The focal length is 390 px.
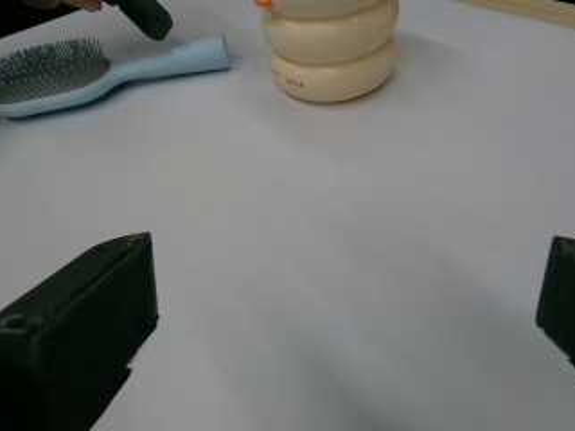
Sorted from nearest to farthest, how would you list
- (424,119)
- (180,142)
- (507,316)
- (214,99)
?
(507,316), (424,119), (180,142), (214,99)

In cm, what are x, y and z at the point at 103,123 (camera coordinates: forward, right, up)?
(33.9, -15.6, 7.9)

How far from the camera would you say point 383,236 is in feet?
0.706

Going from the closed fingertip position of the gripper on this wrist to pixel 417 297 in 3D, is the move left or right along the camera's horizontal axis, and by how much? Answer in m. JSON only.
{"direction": "right", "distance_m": 0.050}

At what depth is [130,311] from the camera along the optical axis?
77 mm

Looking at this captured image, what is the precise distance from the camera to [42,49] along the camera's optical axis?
399mm

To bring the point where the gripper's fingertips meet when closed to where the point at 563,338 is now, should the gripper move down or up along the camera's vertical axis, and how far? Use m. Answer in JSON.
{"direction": "down", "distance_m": 0.020}

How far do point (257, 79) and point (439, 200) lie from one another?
200 mm

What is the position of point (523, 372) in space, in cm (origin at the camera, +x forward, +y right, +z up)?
(15.7, 9.9, -6.6)

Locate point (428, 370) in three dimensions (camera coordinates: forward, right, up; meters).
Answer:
(0.165, 0.061, -0.067)

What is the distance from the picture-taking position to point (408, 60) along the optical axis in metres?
0.331

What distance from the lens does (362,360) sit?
0.568ft

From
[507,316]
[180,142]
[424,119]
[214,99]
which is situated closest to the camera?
[507,316]

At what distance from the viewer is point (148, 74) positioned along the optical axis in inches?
14.44

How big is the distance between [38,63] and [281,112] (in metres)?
0.248

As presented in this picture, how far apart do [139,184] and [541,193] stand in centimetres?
25.8

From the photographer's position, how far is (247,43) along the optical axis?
39.5 cm

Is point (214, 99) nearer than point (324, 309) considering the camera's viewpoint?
No

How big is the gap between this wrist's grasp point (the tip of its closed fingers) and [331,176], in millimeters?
146

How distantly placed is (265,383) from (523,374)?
11.0 centimetres

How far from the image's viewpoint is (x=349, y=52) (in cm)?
26.8

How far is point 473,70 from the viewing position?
0.305 m

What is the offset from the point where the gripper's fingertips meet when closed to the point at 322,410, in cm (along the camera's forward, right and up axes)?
(5.1, 0.0, -7.5)

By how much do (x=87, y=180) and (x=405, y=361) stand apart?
0.819ft

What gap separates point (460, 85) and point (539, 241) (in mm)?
151

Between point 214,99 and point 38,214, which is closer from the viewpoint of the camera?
point 38,214

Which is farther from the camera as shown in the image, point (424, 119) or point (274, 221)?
point (424, 119)
